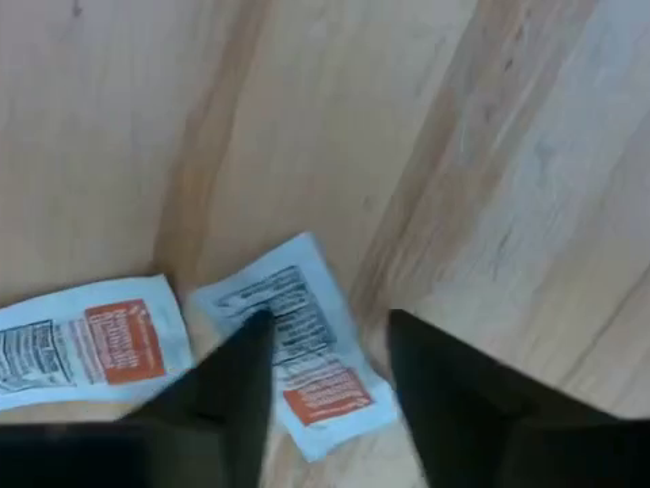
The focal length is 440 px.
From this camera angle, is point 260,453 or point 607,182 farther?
point 607,182

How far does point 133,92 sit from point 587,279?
0.371 feet

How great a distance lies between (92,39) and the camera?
0.251 ft

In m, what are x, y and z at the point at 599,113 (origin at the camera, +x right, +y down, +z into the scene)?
(0.057, -0.028, 0.097)

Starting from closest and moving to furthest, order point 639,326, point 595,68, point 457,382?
point 457,382
point 595,68
point 639,326

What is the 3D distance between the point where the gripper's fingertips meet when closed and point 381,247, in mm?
24

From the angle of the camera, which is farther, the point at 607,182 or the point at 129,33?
the point at 607,182

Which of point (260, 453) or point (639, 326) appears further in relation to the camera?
point (639, 326)

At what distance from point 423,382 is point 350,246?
3.3 centimetres

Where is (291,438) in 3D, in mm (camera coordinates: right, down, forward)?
(-9, 54, 121)

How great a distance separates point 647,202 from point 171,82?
10.9 cm

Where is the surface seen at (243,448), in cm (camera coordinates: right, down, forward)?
(-1.3, 3.3, 6.9)

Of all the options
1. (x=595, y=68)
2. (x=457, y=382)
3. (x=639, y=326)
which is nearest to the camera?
(x=457, y=382)

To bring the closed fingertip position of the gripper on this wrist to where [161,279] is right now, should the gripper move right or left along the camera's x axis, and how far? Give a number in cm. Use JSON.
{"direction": "left", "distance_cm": 3.7}

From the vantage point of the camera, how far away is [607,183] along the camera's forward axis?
0.342 ft

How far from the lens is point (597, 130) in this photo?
99 millimetres

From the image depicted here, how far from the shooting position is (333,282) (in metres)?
0.10

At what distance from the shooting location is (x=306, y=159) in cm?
9.1

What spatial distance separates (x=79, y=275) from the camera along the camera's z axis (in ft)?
0.31

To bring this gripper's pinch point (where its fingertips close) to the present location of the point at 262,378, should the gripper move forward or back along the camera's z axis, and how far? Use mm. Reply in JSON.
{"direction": "back", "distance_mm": 27}

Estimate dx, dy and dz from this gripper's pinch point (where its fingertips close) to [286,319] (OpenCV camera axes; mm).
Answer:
(-10, -2, -5)

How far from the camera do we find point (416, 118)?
0.09m

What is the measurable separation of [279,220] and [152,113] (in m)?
0.03

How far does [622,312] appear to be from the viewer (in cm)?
12.0

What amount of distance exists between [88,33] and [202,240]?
4.5cm

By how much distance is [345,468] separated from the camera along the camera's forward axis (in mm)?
128

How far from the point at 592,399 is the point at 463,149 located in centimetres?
8.6
